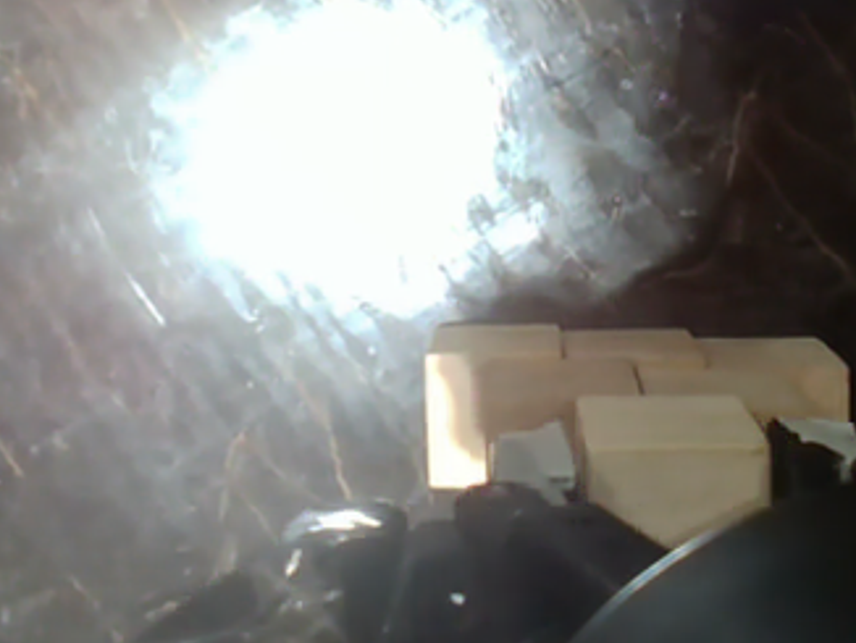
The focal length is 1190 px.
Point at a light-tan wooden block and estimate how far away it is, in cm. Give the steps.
Pixel: (649, 347)
Edge pixels: (565, 349), (702, 349)
Span in pixels = 702 - 565 = 137 px
Real span ≈ 2.9 cm
Distance from the camera = focal length * real span / span in pixels = 1190 * 2.9 / 137 = 25.2 cm
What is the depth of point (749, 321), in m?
0.280
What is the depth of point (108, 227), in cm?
28.7
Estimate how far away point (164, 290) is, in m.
0.288
